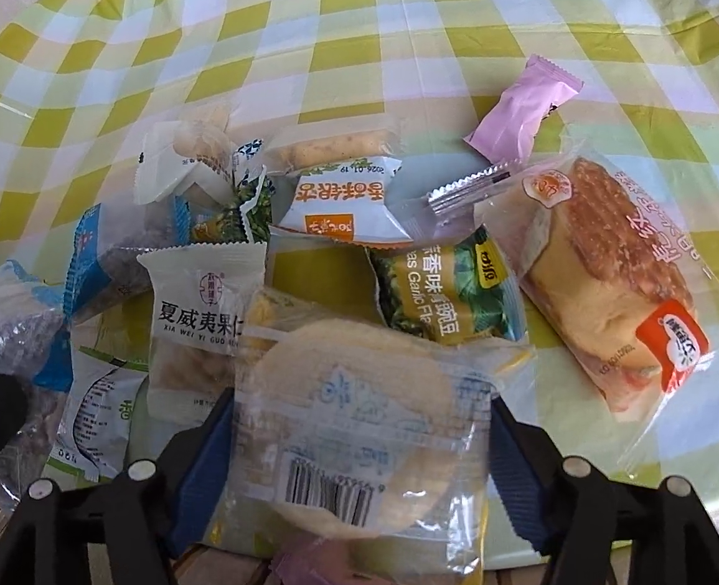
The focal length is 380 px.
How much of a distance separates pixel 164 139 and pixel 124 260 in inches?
2.59

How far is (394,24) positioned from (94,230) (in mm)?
287

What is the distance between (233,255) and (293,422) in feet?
0.24

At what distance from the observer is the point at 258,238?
0.15 meters

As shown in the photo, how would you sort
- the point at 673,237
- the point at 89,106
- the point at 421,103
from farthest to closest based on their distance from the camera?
the point at 89,106 > the point at 421,103 > the point at 673,237

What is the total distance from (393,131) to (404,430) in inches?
5.86

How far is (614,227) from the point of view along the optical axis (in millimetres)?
110

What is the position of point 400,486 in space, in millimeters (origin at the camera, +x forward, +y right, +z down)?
(91, 11, 51)

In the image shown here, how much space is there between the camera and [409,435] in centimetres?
9.4

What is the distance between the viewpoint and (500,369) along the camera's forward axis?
10.4 centimetres

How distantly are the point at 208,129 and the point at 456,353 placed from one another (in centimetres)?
16.3

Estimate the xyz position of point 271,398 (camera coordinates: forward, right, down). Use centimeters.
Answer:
(10.1, -2.4, 2.9)

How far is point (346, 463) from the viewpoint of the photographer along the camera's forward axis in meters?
0.09

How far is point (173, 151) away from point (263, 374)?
127mm

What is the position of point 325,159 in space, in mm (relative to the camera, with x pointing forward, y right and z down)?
(179, -17, -65)

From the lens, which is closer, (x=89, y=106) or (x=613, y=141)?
(x=613, y=141)

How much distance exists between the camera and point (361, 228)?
0.513 ft

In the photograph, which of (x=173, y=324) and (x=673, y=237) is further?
(x=173, y=324)

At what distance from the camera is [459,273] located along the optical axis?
145 millimetres

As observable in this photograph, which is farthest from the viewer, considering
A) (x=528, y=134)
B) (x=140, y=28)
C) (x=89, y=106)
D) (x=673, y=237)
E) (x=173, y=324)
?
(x=140, y=28)

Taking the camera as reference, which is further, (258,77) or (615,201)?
(258,77)

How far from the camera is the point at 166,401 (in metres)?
0.15

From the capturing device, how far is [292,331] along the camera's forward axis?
109 millimetres
